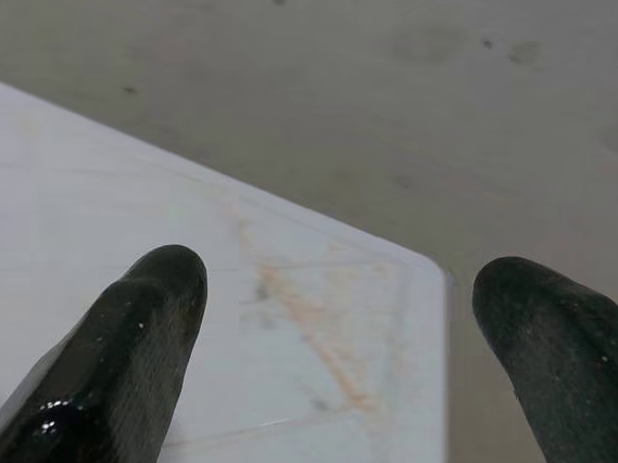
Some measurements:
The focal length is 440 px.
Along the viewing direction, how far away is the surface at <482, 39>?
About 499 millimeters
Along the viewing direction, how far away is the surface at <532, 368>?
About 81 millimeters
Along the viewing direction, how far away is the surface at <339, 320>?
About 287 millimeters
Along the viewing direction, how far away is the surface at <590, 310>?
About 71 millimeters
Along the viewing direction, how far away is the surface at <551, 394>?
About 75 millimeters
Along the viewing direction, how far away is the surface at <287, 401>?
About 222 millimeters
